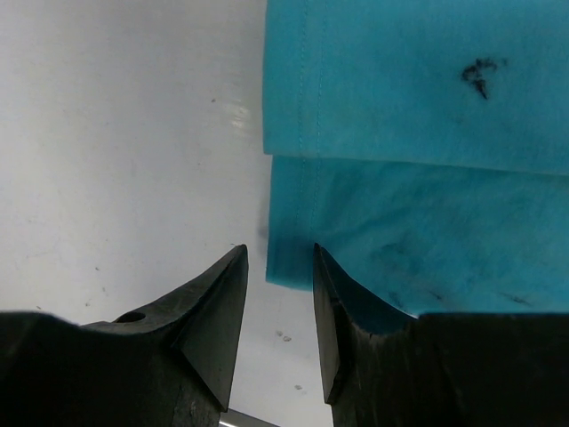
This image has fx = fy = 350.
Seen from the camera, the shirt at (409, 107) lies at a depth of 11.2 cm.
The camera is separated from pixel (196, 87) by 14.1 cm.
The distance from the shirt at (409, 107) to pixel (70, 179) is 16.8 cm.
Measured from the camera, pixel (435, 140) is 11.3 cm away.
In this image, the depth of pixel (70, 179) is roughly 18.0 cm.
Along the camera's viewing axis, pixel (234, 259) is 12.5 cm out.
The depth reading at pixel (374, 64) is 11.0 cm.
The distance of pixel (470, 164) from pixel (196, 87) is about 10.6 cm.
